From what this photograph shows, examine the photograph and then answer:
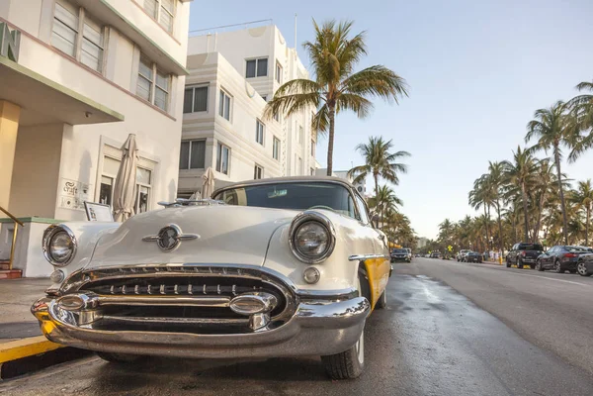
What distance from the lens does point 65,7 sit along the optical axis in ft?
32.7

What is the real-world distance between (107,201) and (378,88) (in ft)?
31.0

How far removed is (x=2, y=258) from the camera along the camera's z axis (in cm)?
849

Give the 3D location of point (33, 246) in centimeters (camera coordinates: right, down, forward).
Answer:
(-529, 96, 815)

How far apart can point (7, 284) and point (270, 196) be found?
5.67 metres

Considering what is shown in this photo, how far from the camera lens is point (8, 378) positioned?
2803 mm

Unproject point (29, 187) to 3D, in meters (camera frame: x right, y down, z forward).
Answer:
(-6.50, -0.25, 9.88)

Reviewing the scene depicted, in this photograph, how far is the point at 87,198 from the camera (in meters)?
10.4

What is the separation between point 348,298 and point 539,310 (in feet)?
16.8

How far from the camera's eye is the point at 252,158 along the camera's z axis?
20922 millimetres

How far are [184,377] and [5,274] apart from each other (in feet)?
22.5

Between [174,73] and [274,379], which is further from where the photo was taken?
[174,73]

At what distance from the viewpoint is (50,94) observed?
8.23 metres

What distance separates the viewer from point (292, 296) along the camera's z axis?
2.10 metres

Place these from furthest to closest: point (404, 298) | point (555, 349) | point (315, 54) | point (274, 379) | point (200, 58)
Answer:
point (200, 58), point (315, 54), point (404, 298), point (555, 349), point (274, 379)

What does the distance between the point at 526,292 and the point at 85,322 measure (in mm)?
8607

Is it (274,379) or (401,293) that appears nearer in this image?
(274,379)

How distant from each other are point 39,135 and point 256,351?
33.6ft

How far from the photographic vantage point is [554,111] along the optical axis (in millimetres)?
31891

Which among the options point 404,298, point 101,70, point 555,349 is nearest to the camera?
point 555,349

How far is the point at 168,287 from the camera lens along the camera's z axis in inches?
89.3

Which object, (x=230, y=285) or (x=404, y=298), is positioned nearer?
(x=230, y=285)

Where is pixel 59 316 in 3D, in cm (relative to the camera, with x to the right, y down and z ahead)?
(-135, 67, 231)
